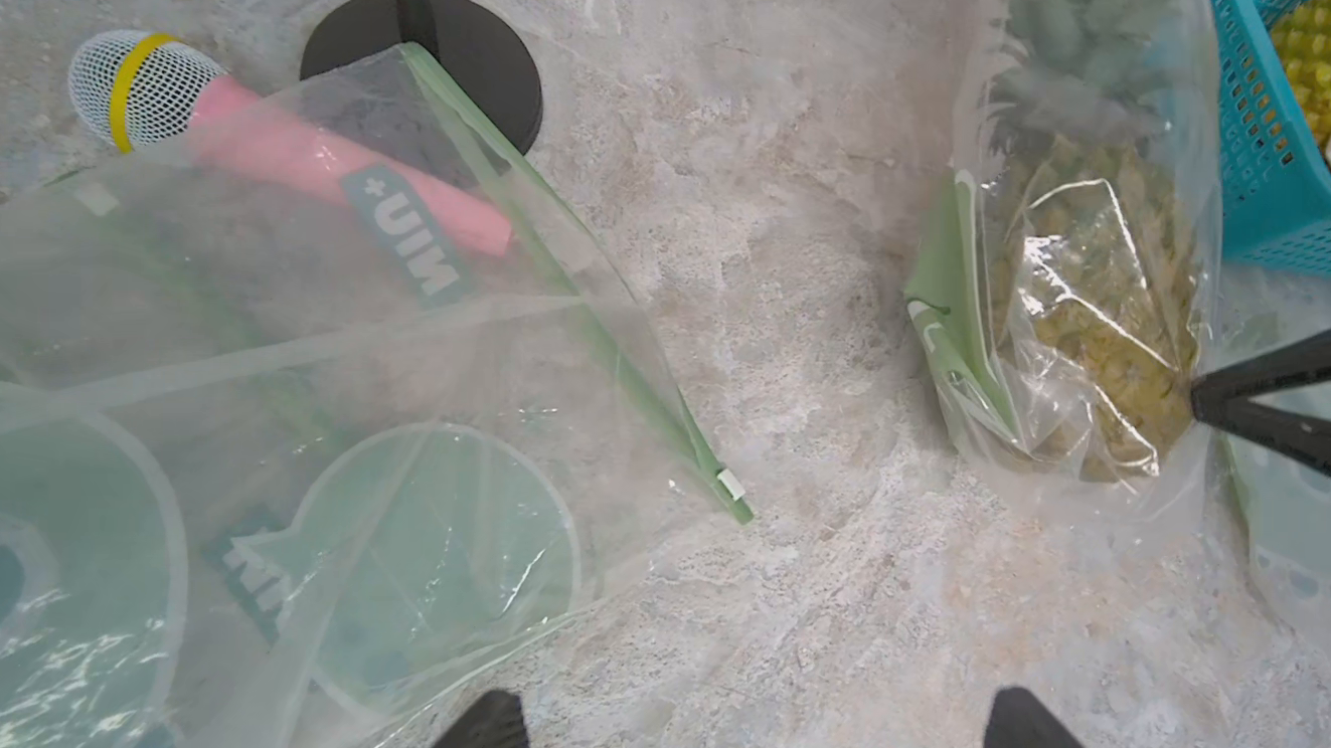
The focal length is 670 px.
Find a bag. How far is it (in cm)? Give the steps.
Pixel: (256, 413)
Edge pixels: (82, 172), (297, 725)
Size in the image = sqrt((297 - 82)^2 + (725 - 172)^2) = 593 px
True size ≈ 23.4 cm
Distance = focal length * true size / size in the image = 670 * 23.4 / 593 = 26.4 cm
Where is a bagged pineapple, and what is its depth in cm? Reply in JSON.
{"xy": [1066, 262], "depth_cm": 29.6}
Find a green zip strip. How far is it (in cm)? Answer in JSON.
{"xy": [711, 472], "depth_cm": 31.7}
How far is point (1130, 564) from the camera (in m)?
0.371
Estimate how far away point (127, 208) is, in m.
0.285
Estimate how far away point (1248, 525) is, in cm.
40.3
